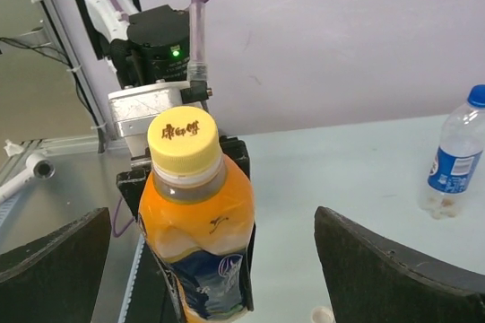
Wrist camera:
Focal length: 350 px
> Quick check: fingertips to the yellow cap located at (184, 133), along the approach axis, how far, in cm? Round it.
2
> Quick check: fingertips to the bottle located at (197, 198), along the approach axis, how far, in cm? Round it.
1
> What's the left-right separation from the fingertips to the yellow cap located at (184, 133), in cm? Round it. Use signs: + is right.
-1
